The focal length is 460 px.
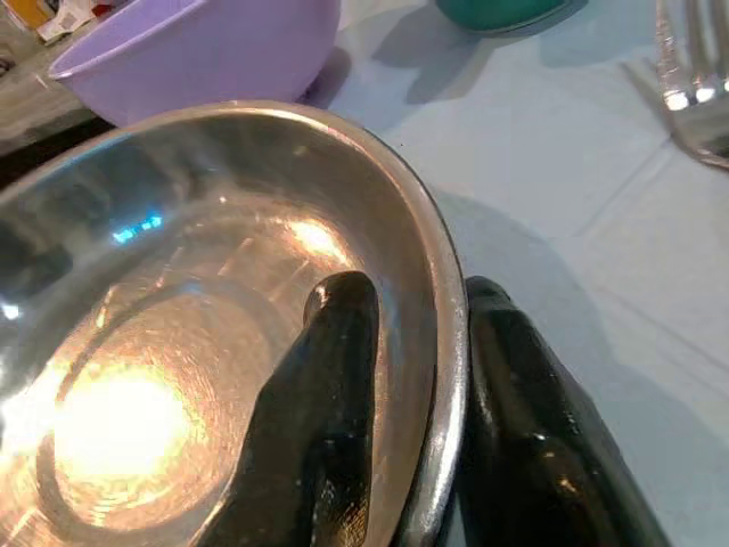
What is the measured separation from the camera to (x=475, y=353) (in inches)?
2.85

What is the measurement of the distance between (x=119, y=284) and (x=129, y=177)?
0.126 ft

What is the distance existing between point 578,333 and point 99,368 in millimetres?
143

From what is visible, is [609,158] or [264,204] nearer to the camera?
[609,158]

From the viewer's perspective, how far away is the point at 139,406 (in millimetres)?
133

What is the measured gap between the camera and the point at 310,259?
0.462 ft

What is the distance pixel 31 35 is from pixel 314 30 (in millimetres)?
1252

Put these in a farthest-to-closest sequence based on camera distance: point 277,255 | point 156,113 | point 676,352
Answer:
point 156,113 > point 277,255 > point 676,352

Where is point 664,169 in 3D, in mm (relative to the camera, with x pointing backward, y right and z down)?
(-114, 74, -25)

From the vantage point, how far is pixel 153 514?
113 millimetres

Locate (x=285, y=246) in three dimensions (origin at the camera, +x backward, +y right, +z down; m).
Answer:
(-0.147, -0.026, -0.007)

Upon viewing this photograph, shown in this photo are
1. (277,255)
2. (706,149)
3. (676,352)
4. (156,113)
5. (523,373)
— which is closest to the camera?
(523,373)

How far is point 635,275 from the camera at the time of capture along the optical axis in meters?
0.101

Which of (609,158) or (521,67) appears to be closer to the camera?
(609,158)

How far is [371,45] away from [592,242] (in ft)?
0.563

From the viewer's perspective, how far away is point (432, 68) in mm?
193

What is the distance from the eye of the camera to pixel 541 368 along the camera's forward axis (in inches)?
2.71

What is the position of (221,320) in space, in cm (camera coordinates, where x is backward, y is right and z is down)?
(-14.1, -4.4, 1.6)

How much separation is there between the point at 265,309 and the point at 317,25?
0.436 ft

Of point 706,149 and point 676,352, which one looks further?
point 706,149

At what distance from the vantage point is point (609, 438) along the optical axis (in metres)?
0.066

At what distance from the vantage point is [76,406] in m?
0.144

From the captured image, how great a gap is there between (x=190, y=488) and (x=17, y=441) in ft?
0.237
